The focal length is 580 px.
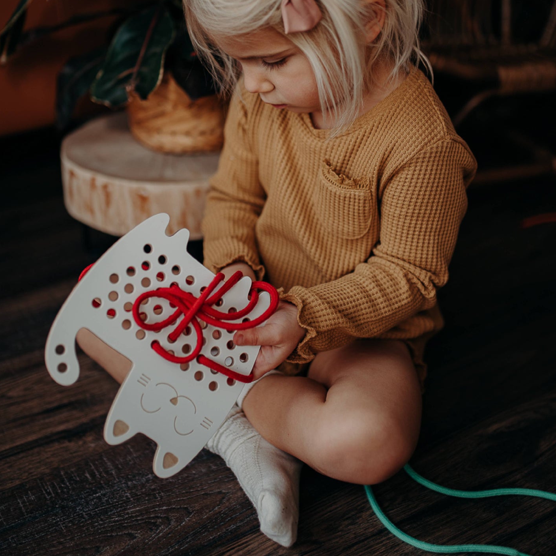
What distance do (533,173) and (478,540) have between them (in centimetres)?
123

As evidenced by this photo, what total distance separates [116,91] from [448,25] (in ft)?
3.56

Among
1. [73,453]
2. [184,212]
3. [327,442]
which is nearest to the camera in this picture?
[327,442]

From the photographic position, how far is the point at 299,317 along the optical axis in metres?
0.70

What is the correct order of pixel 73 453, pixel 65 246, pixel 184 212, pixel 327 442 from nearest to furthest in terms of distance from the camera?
pixel 327 442 < pixel 73 453 < pixel 184 212 < pixel 65 246

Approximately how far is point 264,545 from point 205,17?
62 centimetres

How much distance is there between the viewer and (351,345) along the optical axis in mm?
842

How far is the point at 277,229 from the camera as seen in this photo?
34.7 inches

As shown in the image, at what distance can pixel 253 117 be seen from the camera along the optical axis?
0.87m

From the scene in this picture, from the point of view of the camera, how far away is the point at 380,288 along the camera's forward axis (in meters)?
0.75

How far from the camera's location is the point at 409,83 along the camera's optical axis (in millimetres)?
736

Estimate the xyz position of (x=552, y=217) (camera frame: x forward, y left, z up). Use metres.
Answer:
(1.49, -0.70, 0.15)

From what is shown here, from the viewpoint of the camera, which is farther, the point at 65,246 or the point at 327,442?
the point at 65,246

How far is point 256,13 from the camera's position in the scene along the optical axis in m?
0.59

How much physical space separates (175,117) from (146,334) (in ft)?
2.14

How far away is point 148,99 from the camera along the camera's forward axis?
1168 mm

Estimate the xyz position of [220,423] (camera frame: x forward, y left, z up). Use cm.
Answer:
(69, 7, -17)

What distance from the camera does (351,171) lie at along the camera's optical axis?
775 millimetres

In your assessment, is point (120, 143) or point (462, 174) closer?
point (462, 174)

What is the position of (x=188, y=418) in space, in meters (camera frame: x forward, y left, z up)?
(0.67, 0.10, -0.16)

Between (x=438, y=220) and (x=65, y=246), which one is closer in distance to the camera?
(x=438, y=220)

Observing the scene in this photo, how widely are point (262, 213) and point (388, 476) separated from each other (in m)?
0.43

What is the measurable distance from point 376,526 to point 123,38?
3.06 feet
